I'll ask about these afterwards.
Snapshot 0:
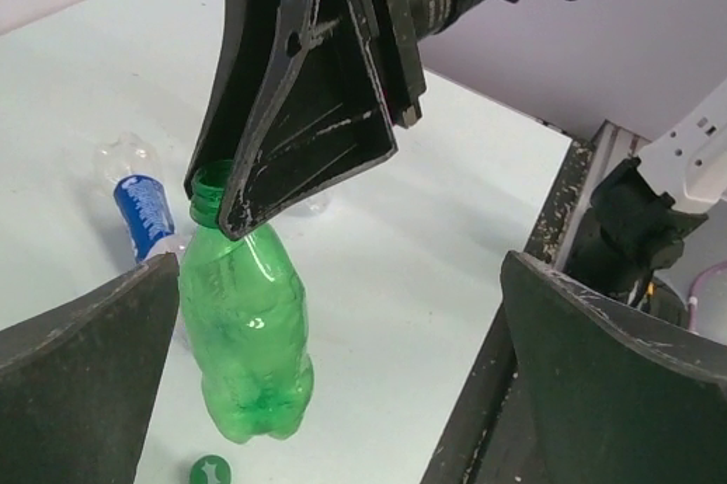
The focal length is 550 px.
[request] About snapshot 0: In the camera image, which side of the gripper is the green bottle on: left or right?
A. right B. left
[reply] B
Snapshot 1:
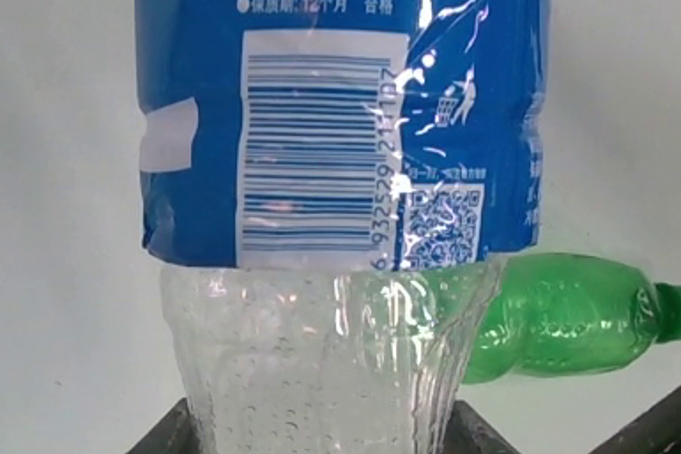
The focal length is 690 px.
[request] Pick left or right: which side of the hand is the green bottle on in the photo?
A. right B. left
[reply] A
